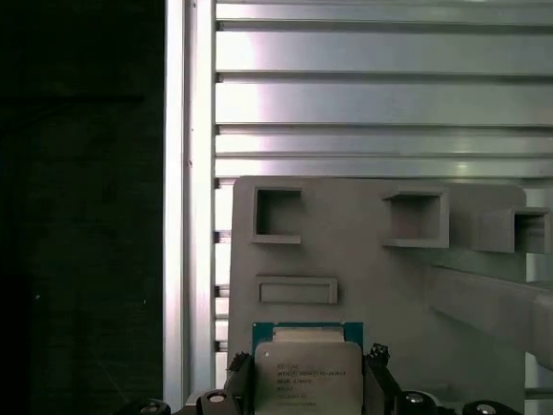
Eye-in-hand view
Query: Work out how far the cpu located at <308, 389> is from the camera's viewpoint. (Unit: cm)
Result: Around 14.5 cm.
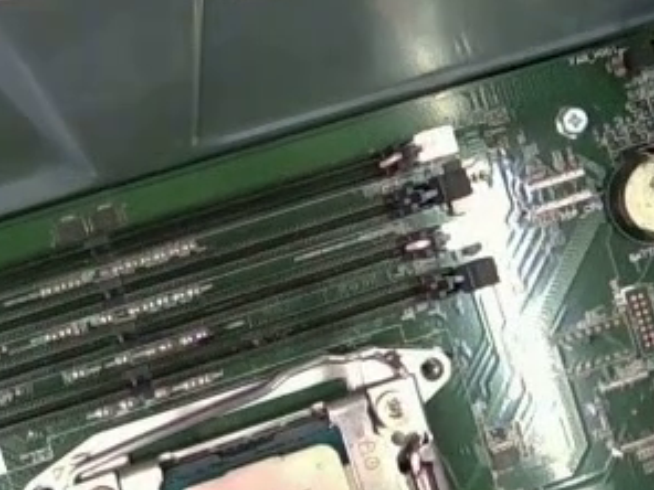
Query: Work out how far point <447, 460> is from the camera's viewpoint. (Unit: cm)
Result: Around 21.0 cm.
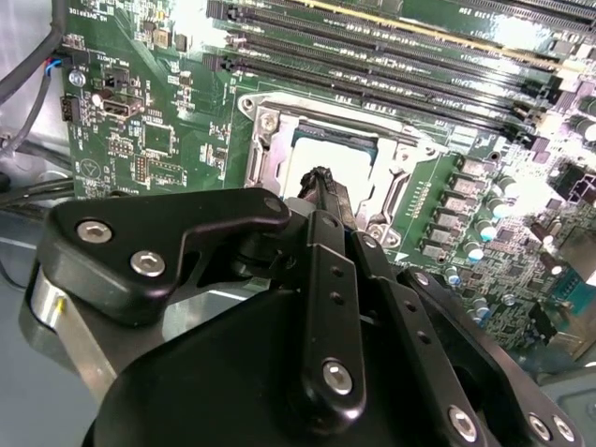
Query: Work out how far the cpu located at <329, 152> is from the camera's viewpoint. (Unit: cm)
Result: Around 18.6 cm.
